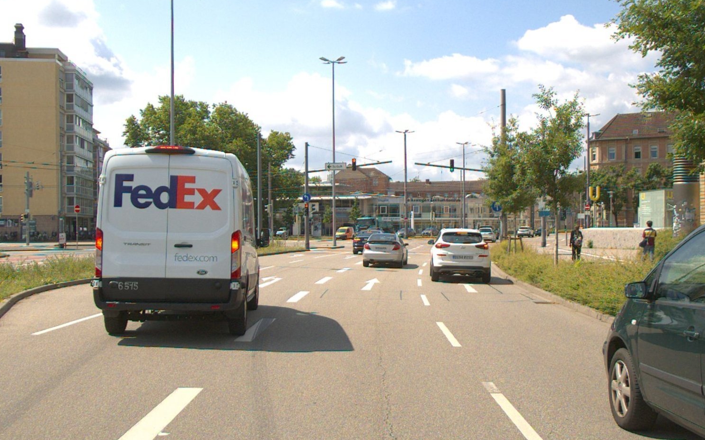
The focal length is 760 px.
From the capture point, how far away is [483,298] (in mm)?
18068

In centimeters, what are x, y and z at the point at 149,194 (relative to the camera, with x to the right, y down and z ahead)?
(-262, -32, 984)

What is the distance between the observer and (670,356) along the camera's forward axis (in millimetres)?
5268

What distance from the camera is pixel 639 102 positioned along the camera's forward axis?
11.2 m

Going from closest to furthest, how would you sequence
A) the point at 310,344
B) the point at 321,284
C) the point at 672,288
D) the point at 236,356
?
the point at 672,288
the point at 236,356
the point at 310,344
the point at 321,284

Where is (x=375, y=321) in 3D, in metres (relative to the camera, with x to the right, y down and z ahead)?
(0.41, 1.68, 13.24)

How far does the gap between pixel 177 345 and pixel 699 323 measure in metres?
6.94

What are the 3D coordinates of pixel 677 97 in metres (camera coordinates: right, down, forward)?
(4.55, -1.64, 10.75)

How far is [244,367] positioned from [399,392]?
2078 millimetres

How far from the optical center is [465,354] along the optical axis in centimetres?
969

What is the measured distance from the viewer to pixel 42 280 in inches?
729

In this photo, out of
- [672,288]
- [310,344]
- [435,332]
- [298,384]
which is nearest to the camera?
[672,288]

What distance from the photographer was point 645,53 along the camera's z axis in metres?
11.2

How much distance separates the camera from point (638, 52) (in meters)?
11.5

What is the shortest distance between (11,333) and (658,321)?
901cm

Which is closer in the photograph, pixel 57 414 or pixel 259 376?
pixel 57 414

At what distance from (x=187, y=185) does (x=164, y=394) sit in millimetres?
3445

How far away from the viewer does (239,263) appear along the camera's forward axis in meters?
9.99

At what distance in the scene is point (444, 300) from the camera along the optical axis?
17.4 meters

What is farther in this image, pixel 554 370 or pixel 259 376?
pixel 554 370

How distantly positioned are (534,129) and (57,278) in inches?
535

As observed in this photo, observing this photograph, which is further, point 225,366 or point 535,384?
point 225,366

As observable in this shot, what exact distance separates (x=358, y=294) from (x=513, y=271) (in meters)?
9.74
